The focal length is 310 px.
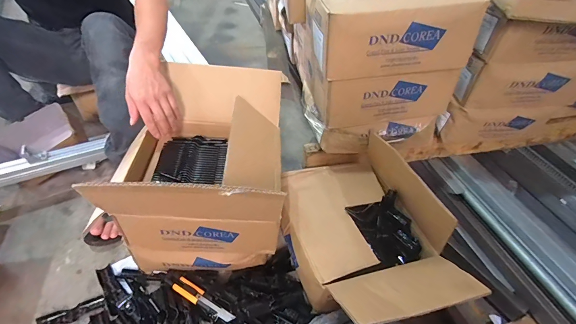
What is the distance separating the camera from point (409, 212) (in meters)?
0.746

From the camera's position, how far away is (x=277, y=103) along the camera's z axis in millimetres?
765

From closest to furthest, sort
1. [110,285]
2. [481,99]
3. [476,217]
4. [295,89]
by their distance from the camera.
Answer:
[110,285]
[481,99]
[476,217]
[295,89]

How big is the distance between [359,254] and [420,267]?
123 millimetres

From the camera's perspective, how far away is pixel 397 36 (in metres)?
0.589

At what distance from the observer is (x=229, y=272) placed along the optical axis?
75.9 cm

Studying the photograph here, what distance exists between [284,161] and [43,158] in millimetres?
668

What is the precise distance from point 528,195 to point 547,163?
179mm

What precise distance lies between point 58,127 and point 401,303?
3.516ft

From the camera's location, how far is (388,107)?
2.393 ft

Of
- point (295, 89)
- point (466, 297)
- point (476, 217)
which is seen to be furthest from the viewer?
point (295, 89)

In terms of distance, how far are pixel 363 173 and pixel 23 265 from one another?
2.900 feet

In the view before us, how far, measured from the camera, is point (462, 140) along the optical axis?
35.46 inches

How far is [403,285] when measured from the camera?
57.9cm

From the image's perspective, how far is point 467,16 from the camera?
1.875ft

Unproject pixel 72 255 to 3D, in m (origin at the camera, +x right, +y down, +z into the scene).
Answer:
(-0.534, 0.232, 0.763)

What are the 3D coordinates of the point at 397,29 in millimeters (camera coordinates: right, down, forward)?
(209, -254, 589)

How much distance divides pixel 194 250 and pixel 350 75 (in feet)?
1.630

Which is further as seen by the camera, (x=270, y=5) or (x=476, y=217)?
(x=270, y=5)

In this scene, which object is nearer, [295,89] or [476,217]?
[476,217]

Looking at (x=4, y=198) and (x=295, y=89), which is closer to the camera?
(x=4, y=198)

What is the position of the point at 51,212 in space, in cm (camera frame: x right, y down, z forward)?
(-63.6, 13.7, 82.9)

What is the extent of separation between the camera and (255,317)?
66.6 cm
